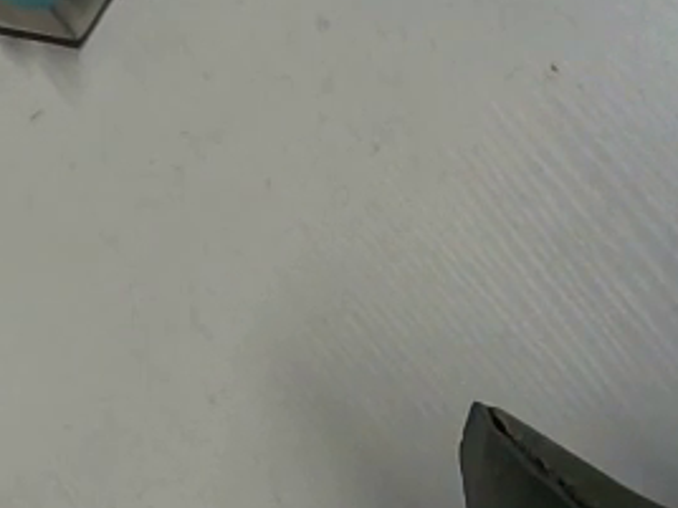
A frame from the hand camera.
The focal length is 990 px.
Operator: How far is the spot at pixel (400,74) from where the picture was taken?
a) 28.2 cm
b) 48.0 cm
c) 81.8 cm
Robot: a) 28.2 cm
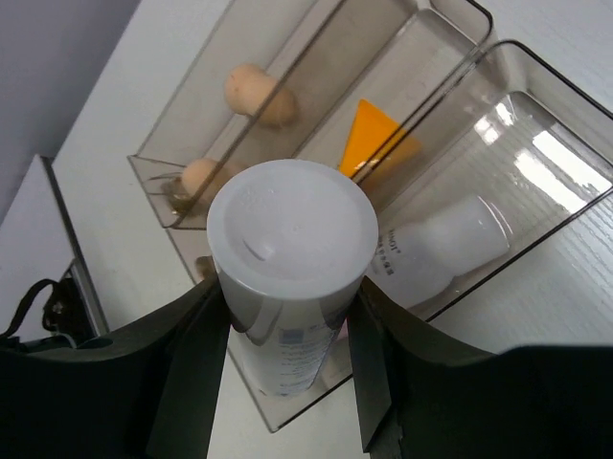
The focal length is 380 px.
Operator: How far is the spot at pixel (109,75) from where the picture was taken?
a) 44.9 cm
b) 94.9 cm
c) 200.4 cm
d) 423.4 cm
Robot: a) 44.9 cm
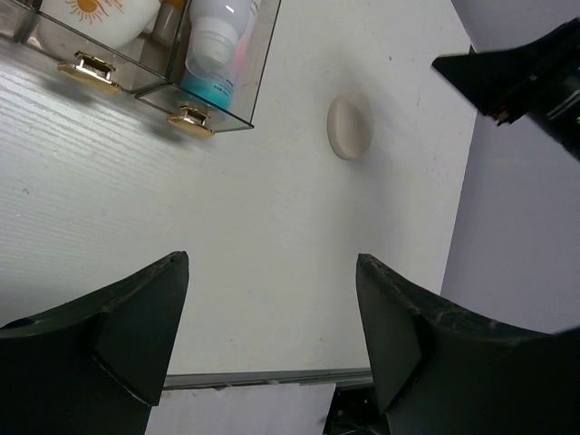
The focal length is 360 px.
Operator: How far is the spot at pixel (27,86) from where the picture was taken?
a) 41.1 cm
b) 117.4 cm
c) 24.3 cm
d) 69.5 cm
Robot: c) 24.3 cm
